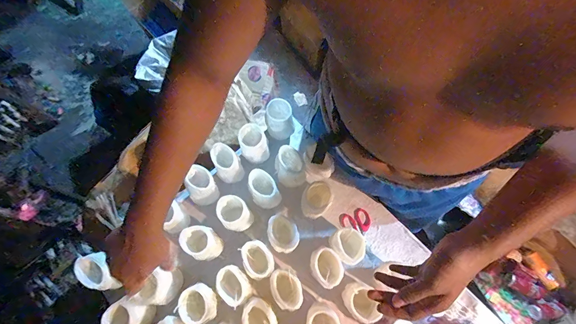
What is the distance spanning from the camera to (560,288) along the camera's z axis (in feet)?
3.886

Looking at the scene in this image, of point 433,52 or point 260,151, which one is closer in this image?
point 433,52

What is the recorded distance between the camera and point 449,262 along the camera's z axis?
391 millimetres

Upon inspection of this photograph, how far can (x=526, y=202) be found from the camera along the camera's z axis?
0.377 meters

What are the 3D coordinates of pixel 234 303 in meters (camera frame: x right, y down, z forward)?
(-0.103, 0.273, 0.583)

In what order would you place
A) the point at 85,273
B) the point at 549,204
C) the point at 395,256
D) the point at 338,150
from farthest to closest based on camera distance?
1. the point at 395,256
2. the point at 85,273
3. the point at 338,150
4. the point at 549,204

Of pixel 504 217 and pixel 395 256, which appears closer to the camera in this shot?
pixel 504 217

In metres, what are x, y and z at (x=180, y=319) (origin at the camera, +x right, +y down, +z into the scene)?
(-0.214, 0.312, 0.601)

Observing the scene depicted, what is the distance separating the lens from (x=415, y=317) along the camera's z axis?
41.6 cm

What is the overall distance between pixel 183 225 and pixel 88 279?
209 millimetres

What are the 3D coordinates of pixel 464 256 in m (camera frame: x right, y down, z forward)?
(0.225, 0.121, 0.386)

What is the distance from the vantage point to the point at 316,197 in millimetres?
727

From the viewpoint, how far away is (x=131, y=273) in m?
0.459

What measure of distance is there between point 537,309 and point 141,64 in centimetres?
175.2

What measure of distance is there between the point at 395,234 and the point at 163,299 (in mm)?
524

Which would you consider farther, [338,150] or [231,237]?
[231,237]

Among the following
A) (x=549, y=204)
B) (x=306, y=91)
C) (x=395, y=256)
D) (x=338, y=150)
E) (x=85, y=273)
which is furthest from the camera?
(x=306, y=91)

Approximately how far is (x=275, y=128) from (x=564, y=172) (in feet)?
1.705

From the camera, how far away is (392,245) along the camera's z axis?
2.311 feet

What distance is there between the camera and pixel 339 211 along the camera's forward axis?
0.730 metres

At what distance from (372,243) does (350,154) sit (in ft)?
0.938

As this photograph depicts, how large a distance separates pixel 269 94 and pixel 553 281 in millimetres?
1357

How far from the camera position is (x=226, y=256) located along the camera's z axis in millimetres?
725
